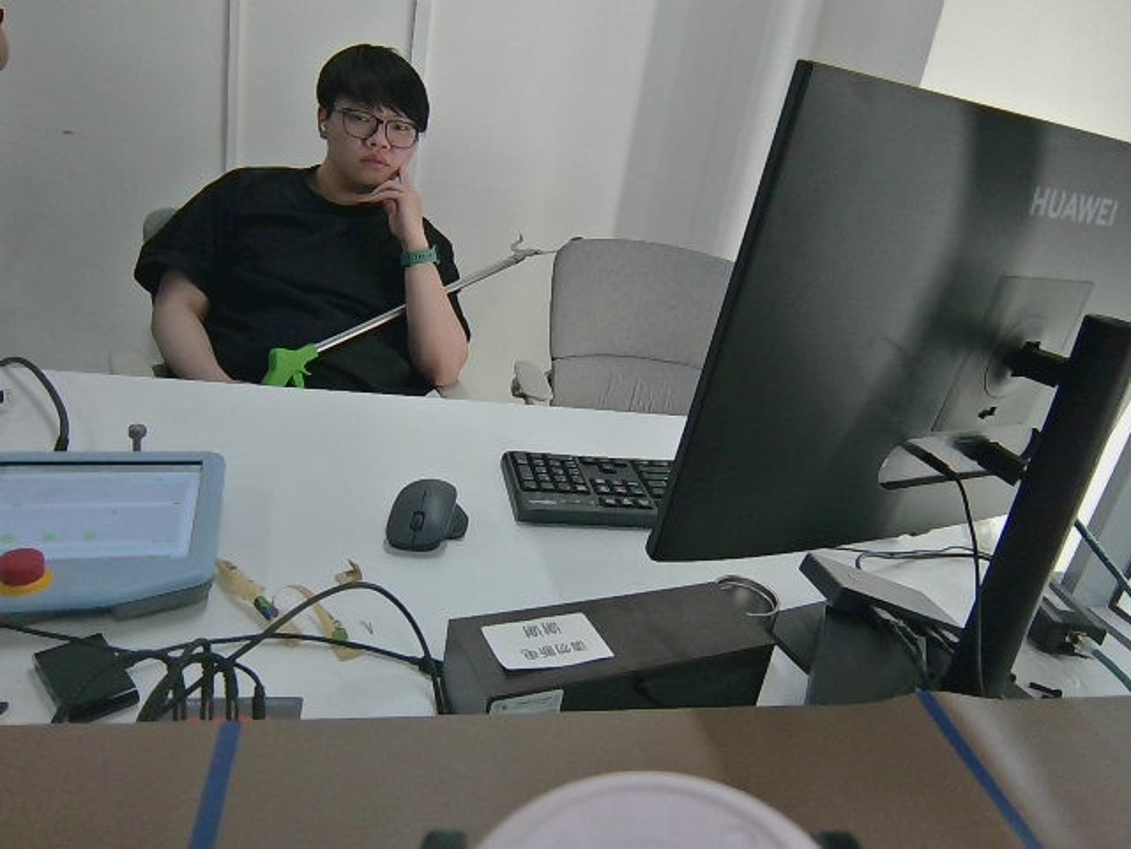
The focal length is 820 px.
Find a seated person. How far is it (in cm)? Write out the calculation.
Location: (303, 266)
Edge pixels: (136, 266), (423, 215)
Size in the image = √((423 − 136)² + (266 − 215)²) = 291 px
Physical size ≈ 50.9 cm
Distance from the camera = focal length × physical size ÷ size in the image = 820 × 50.9 ÷ 291 = 143.4 cm
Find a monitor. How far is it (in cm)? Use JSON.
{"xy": [882, 317], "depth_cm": 51.6}
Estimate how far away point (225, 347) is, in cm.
137.0
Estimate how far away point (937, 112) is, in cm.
46.2
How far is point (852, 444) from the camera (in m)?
0.564
